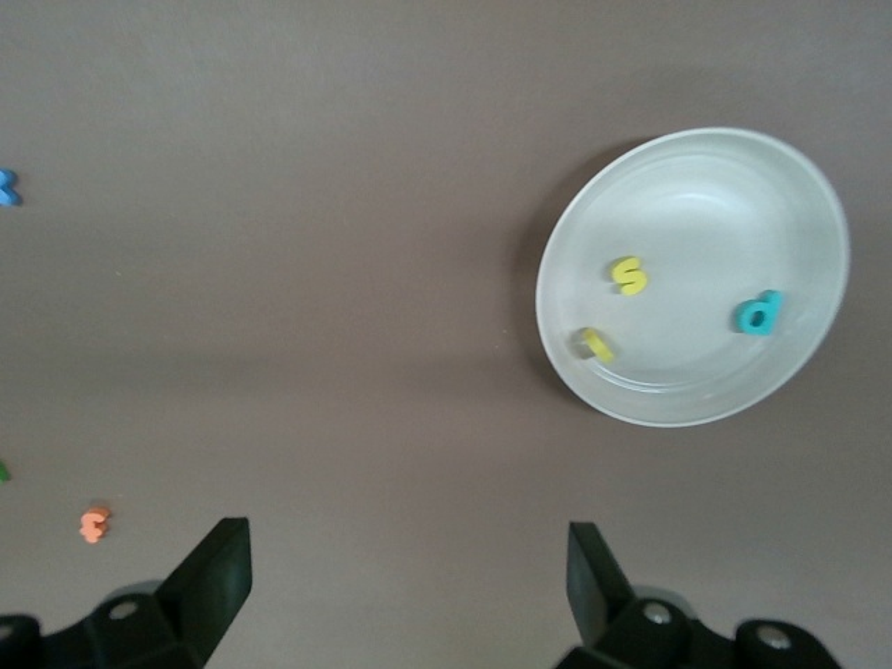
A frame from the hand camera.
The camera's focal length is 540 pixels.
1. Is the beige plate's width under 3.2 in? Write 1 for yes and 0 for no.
0
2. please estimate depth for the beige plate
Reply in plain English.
As far as I can tell, the beige plate is 13 in from the camera.
